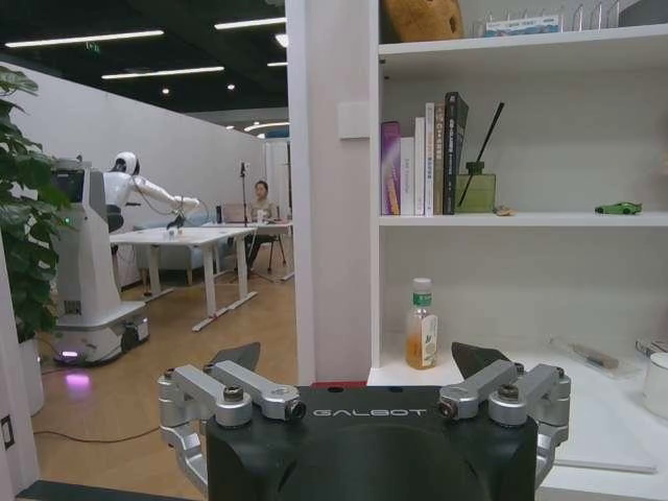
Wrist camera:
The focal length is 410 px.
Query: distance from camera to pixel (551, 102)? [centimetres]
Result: About 98.9 centimeters.
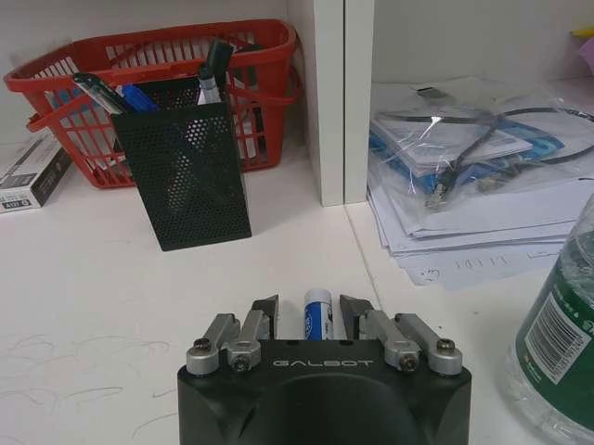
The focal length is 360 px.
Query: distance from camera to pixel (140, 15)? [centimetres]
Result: About 41.5 centimeters.
